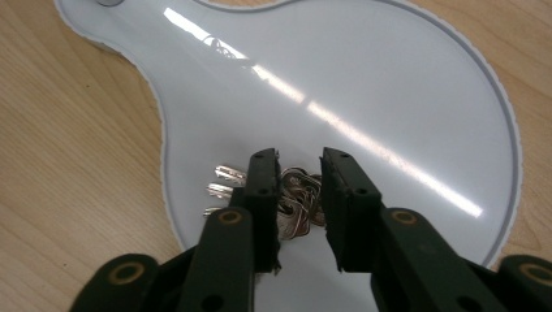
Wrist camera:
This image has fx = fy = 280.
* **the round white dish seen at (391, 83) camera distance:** 13.5cm
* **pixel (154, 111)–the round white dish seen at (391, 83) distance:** 12.3cm
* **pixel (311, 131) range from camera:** 13.8cm
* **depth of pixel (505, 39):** 14.1cm
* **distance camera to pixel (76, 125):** 15.7cm
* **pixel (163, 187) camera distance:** 14.0cm
